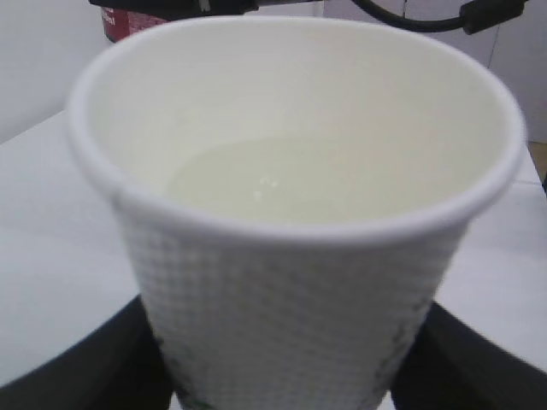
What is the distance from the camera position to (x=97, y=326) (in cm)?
27.5

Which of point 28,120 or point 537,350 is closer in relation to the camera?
point 537,350

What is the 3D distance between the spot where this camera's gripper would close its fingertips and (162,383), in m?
0.038

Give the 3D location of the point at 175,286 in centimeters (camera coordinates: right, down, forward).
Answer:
(-1.5, 1.5, 6.7)

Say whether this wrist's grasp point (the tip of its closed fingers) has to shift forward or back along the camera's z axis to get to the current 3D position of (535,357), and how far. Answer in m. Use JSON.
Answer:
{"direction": "forward", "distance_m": 0.136}

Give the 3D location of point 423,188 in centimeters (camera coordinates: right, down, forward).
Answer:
(3.8, -0.1, 10.7)

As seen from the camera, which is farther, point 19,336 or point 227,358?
point 19,336

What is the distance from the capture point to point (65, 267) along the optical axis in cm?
32.2

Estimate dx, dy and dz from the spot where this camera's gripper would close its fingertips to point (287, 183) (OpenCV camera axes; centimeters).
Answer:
(0.2, -3.4, 1.4)

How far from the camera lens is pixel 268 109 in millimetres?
125

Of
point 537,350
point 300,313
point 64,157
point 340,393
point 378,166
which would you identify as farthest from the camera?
point 64,157

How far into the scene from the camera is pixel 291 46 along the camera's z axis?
0.117m

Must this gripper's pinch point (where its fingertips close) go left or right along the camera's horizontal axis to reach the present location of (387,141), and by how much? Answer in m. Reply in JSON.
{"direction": "right", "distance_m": 0.029}

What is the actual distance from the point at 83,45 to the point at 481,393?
25.55 inches

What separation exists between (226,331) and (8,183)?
1.434 ft

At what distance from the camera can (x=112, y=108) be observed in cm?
8.6

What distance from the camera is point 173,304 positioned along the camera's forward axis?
7.0 cm

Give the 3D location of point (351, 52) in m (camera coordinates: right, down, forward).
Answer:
(0.021, -0.037, 0.114)

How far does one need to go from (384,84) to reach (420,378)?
71 millimetres

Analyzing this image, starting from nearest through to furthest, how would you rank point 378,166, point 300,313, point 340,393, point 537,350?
point 300,313 < point 340,393 < point 378,166 < point 537,350

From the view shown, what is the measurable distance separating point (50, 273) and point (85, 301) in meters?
0.045

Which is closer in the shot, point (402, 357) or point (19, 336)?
point (402, 357)

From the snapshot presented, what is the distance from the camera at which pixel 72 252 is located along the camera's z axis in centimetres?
33.5

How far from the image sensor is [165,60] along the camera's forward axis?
100 millimetres

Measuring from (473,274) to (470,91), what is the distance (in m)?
0.264

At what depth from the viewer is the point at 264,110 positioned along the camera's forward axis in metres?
0.125

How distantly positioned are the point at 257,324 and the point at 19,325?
10.83 inches
